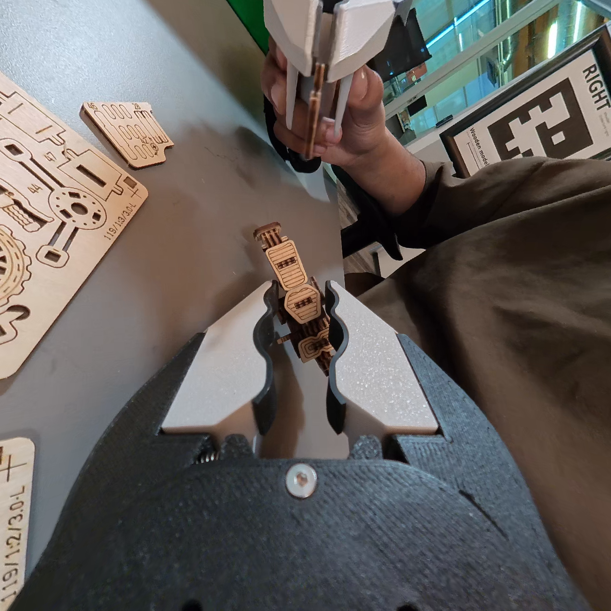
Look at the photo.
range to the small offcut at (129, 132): 4.7 inches
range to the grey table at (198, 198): 5.8 inches
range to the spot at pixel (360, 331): 3.7 inches
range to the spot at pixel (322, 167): 13.7 inches
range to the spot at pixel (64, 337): 3.2 inches
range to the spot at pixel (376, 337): 3.6 inches
